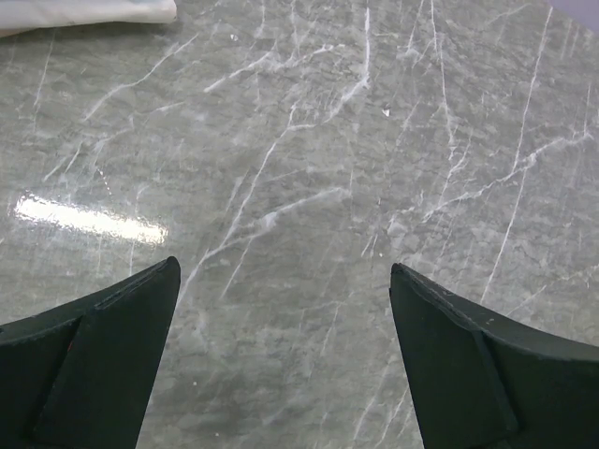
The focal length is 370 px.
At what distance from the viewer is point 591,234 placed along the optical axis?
507 mm

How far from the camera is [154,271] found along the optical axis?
0.129 metres

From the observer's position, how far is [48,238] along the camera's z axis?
10.52 inches

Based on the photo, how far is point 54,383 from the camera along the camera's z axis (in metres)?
0.075

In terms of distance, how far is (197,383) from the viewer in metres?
0.289

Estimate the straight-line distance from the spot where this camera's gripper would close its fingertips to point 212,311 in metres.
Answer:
0.174

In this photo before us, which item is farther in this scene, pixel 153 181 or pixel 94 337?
pixel 153 181

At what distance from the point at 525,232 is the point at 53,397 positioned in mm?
510

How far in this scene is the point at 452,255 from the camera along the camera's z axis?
40.6cm

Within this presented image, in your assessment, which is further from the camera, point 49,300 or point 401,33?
point 401,33

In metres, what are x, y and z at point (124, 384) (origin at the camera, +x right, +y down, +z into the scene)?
(-0.050, 0.045, 0.104)

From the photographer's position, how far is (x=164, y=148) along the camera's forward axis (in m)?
0.309

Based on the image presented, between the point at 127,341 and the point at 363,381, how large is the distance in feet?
0.932

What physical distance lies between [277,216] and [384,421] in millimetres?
218

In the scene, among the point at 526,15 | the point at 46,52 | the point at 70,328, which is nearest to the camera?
the point at 70,328

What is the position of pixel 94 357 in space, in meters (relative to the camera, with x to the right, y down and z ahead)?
(-0.050, 0.032, 0.089)

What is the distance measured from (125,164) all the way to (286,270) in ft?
0.532

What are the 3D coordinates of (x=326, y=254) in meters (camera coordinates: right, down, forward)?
(0.027, 0.027, 0.349)

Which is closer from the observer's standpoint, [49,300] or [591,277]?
[49,300]

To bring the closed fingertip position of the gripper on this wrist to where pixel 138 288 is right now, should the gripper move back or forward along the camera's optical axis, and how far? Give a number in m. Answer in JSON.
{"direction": "back", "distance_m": 0.037}

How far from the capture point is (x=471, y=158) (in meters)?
0.442

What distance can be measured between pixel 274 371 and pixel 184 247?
0.428 feet

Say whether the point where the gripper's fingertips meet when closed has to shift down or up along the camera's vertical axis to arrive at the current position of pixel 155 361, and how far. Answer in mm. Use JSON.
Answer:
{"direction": "down", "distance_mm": 30}

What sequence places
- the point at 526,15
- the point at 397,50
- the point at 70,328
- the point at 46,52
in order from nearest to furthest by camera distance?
the point at 70,328
the point at 46,52
the point at 397,50
the point at 526,15

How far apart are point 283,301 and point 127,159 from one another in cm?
17.7

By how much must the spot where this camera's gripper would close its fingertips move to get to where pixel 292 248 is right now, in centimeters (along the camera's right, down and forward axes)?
(0.1, 0.2, 18.8)

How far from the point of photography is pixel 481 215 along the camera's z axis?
0.432 meters
